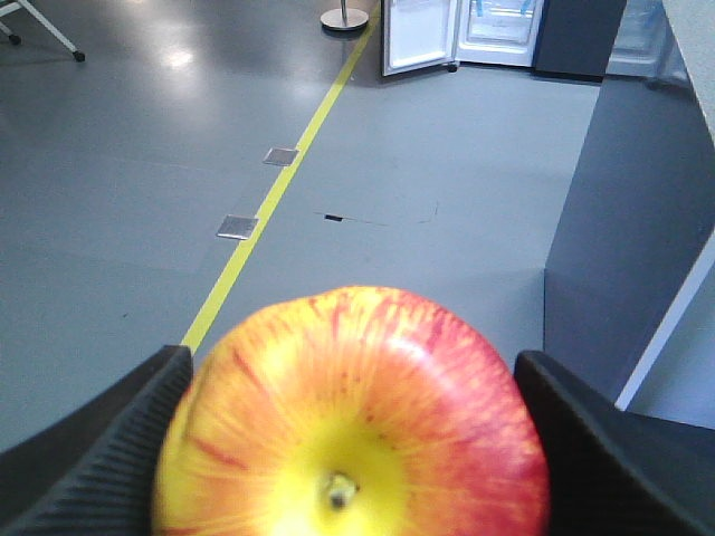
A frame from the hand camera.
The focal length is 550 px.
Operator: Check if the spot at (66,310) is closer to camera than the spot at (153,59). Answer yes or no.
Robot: yes
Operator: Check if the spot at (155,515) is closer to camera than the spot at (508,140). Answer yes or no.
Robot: yes
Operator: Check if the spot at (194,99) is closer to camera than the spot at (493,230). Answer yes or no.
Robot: no
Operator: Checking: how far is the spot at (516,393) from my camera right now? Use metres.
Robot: 0.10 m
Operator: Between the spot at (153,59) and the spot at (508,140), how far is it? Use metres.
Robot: 1.88 m
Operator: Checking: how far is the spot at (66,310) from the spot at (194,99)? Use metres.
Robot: 1.27 m
